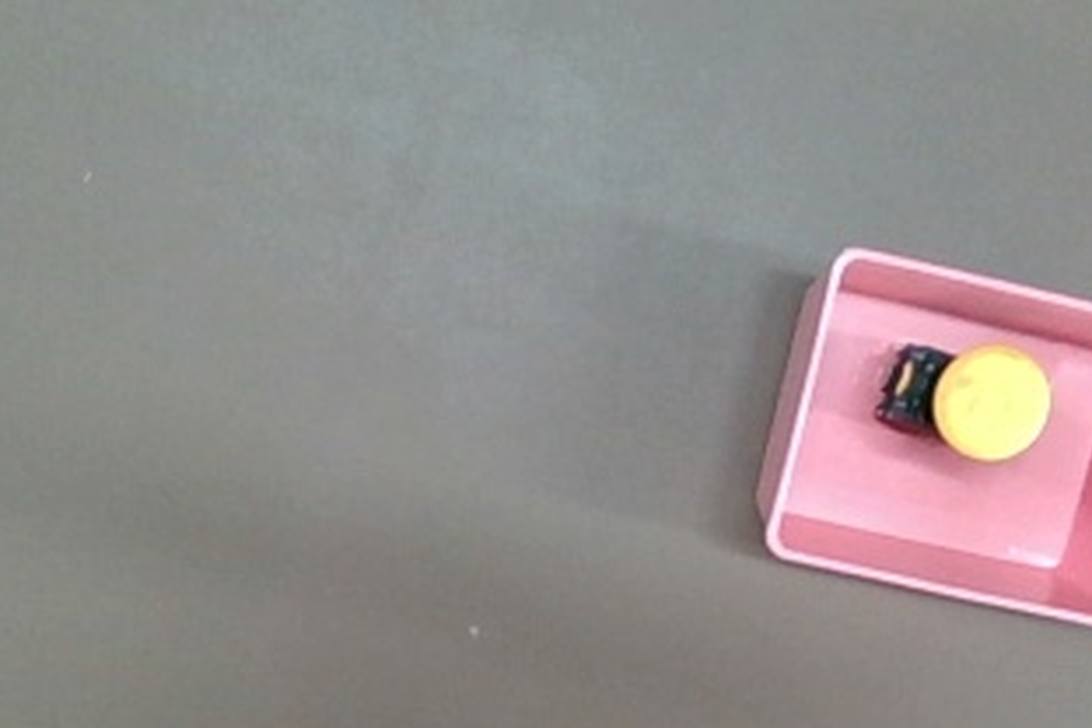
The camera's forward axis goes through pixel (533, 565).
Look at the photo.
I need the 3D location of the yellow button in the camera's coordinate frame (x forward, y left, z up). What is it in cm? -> 45.4, -15.5, 5.5
